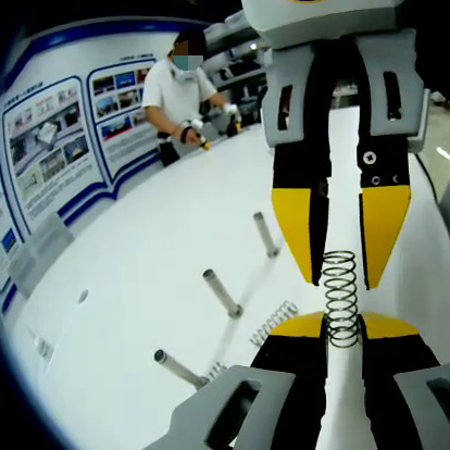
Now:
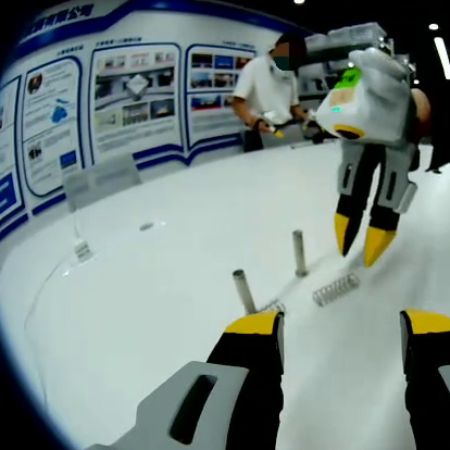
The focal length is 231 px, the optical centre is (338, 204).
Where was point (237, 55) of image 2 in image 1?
[137, 68]
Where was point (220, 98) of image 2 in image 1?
[128, 118]
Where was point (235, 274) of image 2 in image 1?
[156, 357]
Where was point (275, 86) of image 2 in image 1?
[180, 90]
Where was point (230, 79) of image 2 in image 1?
[135, 95]
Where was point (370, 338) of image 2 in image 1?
[336, 378]
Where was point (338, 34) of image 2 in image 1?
[235, 18]
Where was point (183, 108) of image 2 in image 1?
[95, 141]
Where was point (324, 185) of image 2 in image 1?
[242, 183]
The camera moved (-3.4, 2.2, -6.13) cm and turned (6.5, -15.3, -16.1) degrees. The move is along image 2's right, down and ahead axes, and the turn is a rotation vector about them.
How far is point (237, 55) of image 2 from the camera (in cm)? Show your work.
In image 1: (137, 68)
Lens distortion: too large to triangulate
Depth by eye ~ 203.0 cm
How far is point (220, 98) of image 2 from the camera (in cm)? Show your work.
In image 1: (128, 118)
Lens distortion: too large to triangulate
Depth by eye ~ 203.2 cm
